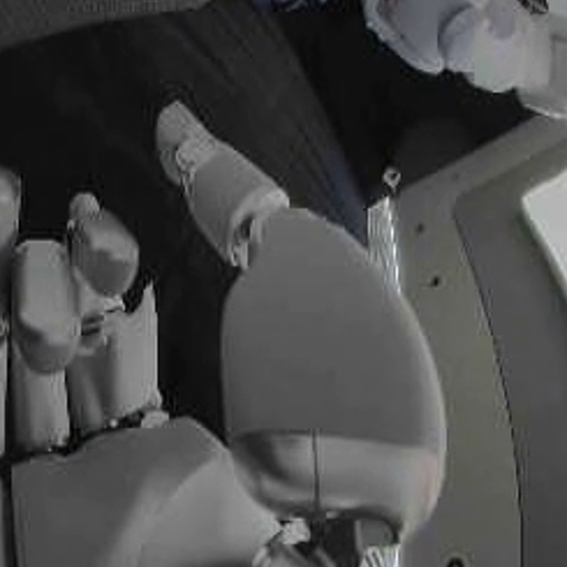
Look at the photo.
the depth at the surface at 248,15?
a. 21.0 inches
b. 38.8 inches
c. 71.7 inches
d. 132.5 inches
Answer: c
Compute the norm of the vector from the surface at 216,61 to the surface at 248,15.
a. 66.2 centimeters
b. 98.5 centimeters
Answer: a
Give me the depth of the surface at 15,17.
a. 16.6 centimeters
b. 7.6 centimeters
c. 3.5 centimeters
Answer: a
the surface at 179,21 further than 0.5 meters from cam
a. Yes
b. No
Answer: a
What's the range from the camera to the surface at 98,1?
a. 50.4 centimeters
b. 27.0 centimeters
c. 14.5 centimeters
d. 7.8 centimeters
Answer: b
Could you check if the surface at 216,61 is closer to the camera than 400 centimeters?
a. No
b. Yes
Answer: b
